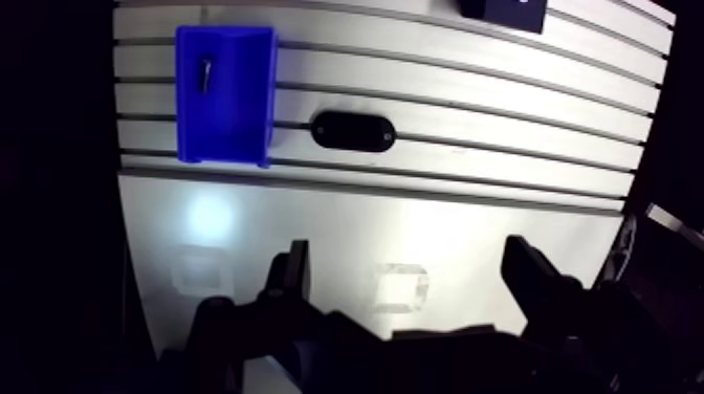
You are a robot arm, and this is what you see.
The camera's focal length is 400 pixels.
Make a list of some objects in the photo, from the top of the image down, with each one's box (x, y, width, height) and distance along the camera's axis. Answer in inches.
- blue plastic bin: [176, 26, 102, 142], 17.9 in
- black oval object: [311, 111, 85, 42], 19.0 in

